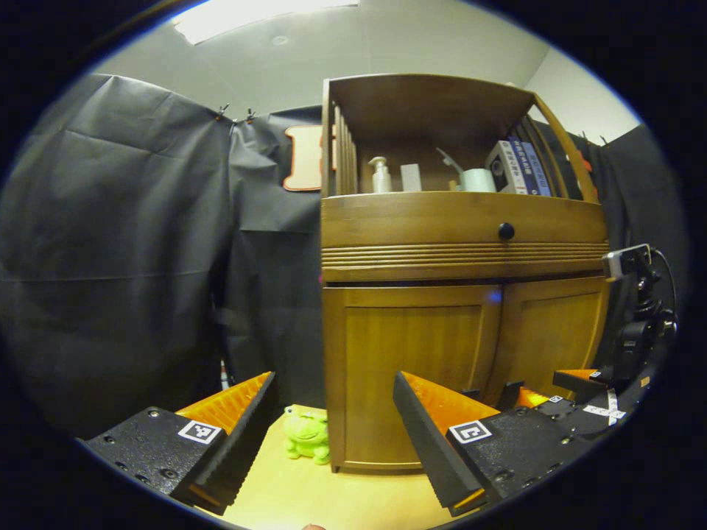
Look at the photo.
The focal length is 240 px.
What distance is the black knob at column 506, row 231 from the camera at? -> roughly 280 mm
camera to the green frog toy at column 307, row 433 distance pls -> roughly 409 mm
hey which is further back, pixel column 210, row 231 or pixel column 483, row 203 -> pixel column 210, row 231
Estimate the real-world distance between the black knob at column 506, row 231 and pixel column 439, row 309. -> roughly 159 mm
